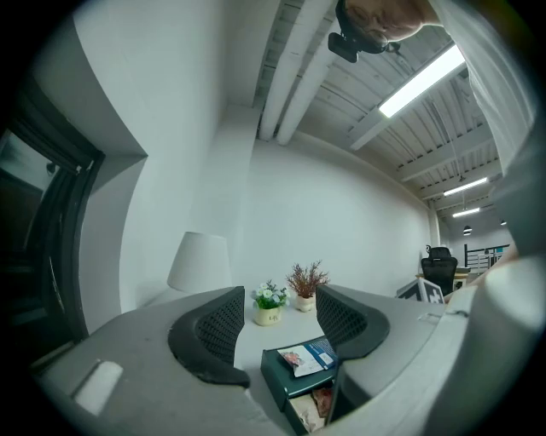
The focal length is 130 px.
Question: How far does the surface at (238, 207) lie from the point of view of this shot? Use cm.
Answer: ~99.5 cm

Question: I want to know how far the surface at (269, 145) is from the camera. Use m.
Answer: ~1.445 m

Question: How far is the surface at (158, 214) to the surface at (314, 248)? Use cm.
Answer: ~136.3 cm

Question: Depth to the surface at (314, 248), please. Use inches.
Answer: ~53.7 in

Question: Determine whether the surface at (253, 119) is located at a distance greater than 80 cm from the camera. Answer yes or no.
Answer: Yes

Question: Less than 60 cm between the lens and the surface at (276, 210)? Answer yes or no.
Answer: No

